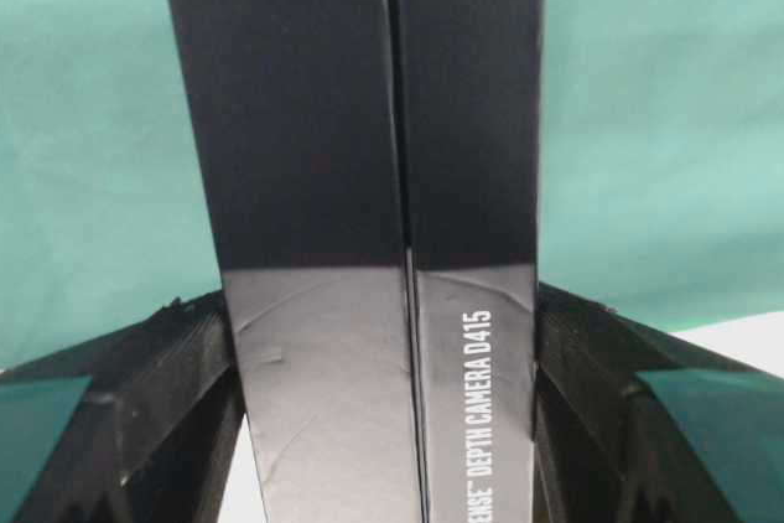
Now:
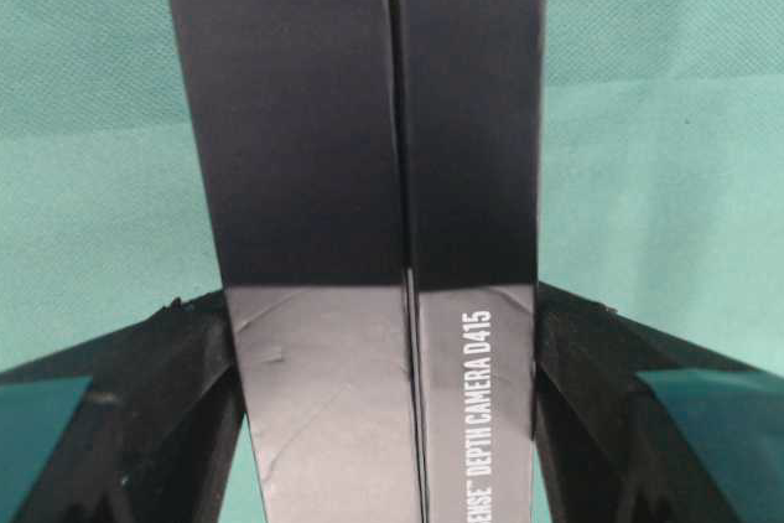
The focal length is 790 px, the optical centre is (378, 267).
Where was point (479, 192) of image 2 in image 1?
moved
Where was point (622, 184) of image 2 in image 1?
hidden
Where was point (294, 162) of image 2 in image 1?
moved
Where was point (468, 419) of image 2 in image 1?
moved
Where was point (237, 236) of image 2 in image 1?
moved
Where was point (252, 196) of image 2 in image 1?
moved
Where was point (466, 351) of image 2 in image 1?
moved
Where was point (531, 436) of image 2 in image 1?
moved
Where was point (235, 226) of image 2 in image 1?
moved
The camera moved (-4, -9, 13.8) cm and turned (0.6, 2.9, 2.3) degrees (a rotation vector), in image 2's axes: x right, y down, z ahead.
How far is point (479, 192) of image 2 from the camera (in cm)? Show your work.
In image 1: it moved, so can't triangulate
Depth by eye ~ 11.9 cm
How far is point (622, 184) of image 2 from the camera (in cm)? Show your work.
In image 1: hidden, so can't triangulate
Depth by eye ~ 23.1 cm
